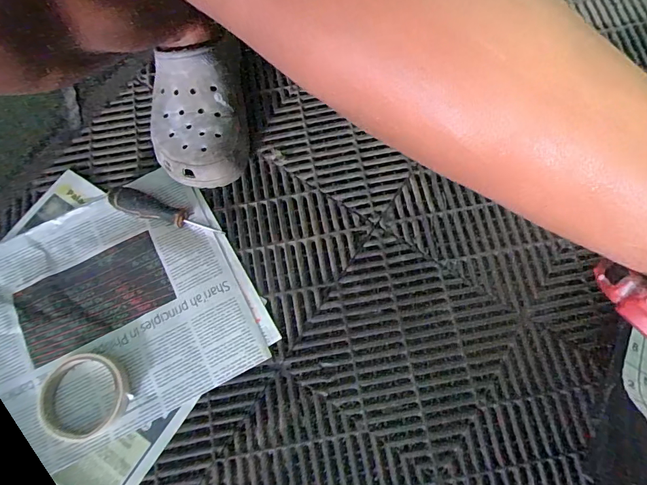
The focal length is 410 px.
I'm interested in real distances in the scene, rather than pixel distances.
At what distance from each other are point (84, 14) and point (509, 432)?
50.5 cm

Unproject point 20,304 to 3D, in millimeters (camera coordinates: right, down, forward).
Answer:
(-347, 72, 473)

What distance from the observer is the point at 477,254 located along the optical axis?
49.6 centimetres

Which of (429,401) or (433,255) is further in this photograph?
(433,255)

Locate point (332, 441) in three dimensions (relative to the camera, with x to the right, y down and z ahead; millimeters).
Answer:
(9, 210, 435)

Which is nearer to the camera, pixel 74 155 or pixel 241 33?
pixel 241 33

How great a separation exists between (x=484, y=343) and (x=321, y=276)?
0.200 metres

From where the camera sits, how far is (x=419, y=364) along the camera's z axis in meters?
0.457

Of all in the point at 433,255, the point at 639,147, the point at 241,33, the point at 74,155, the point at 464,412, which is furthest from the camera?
the point at 74,155

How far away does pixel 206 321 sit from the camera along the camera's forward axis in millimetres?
471

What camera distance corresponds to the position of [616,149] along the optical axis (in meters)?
0.145

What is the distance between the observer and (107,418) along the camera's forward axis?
1.430 feet

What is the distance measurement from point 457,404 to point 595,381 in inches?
6.05

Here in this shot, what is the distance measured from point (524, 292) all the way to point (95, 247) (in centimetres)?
51.8

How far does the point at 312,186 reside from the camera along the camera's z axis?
0.531 m

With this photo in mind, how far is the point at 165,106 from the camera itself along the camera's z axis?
1.698 feet

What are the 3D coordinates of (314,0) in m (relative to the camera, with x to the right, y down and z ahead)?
(-0.003, -0.086, 0.146)

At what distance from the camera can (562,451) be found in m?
0.427

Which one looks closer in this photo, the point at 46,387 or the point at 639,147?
the point at 639,147

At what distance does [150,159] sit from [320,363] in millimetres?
346

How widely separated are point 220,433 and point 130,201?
0.930 feet

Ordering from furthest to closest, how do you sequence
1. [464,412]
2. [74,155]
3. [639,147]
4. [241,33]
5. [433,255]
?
1. [74,155]
2. [433,255]
3. [464,412]
4. [241,33]
5. [639,147]

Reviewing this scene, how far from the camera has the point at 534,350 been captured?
18.22 inches
